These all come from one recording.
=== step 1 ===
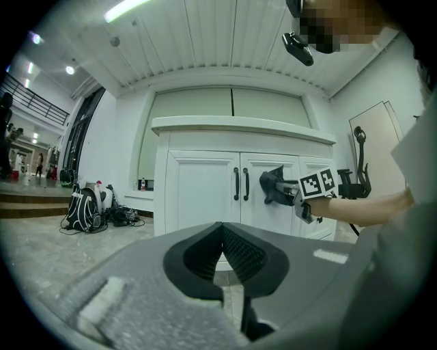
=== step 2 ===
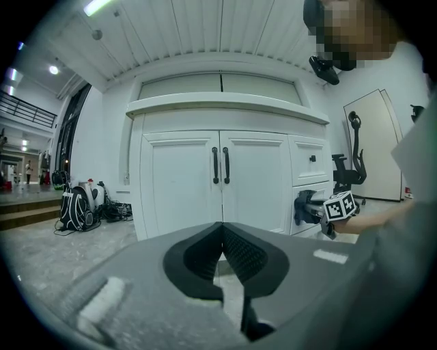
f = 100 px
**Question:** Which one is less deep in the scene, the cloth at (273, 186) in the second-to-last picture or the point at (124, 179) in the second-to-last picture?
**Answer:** cloth at (273, 186) in the second-to-last picture

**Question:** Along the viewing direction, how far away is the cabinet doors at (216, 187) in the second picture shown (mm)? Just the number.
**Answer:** 334

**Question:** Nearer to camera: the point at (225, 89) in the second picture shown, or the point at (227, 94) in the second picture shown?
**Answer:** point at (227, 94) in the second picture shown

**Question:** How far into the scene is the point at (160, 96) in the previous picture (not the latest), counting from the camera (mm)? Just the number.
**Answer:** 1757

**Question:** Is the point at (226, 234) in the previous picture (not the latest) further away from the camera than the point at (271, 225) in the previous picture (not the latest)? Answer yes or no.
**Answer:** No.

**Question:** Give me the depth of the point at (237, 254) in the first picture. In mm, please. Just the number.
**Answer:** 78

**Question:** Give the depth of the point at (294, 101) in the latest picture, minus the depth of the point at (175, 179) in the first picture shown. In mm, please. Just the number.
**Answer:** 1232

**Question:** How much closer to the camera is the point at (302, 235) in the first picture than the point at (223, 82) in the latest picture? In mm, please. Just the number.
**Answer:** 1185

